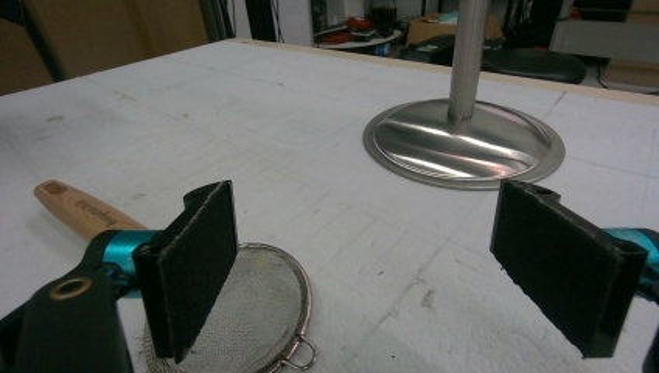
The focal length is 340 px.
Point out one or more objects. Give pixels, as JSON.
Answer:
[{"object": "mesh bowl", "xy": [249, 299]}]

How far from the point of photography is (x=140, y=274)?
0.065 metres

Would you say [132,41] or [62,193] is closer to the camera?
[62,193]

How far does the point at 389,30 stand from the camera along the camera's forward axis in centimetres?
327.7

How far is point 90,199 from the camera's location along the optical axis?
0.200 meters

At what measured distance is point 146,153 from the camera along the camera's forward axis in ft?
0.943

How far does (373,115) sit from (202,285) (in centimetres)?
26.3

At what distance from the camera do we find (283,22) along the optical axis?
248.6 centimetres

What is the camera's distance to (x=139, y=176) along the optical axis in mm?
258

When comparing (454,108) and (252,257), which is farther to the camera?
(454,108)

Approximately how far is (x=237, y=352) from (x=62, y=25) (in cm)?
177.2

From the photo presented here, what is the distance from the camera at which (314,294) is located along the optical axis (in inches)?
6.16

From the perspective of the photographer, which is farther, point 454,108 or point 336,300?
point 454,108

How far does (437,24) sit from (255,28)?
1583 mm

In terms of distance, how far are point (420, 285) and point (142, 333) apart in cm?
12.2

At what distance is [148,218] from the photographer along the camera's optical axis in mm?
213

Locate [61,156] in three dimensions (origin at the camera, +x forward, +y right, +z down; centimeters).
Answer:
(29.7, -23.7, -2.6)

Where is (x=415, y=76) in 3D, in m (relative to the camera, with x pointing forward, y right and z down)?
(0.400, 0.103, -0.129)
